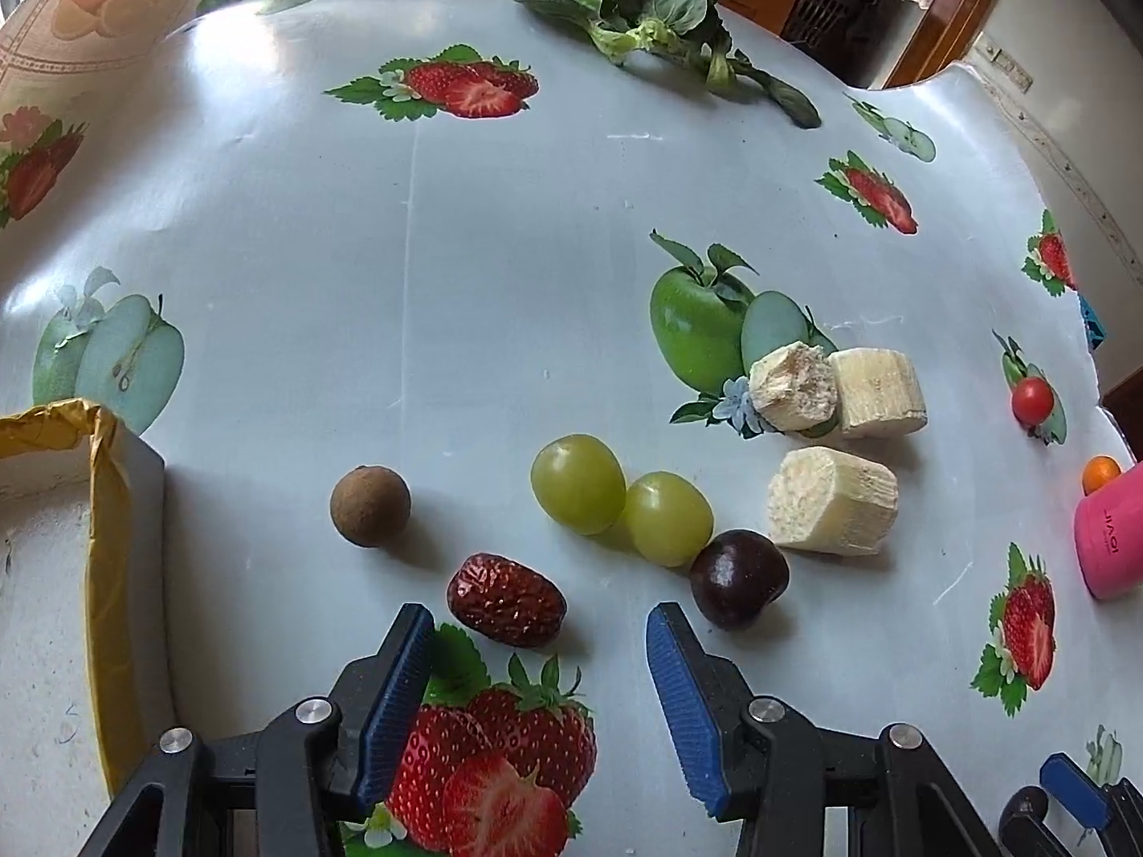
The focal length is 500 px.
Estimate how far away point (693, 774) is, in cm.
7.6
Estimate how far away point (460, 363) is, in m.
0.146
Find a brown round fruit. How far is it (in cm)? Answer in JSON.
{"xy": [369, 501], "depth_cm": 11.6}
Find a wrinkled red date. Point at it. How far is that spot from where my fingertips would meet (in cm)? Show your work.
Where the fingertips would meet: at (538, 616), depth ≈ 13.1 cm
Wrinkled red date: at (499, 596), depth ≈ 11.5 cm
Forward = object depth - fingertip depth = 11.5 - 13.1 = -1.6 cm
Right of the fingertips ≈ -0.9 cm
Down from the fingertips ≈ -0.9 cm
Total distance = √(forward² + right² + down²) = √((-1.6)² + (-0.9)² + (-0.9)²) = 2.0 cm
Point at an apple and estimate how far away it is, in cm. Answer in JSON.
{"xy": [132, 360], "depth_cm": 12.9}
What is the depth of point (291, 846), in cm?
4.6
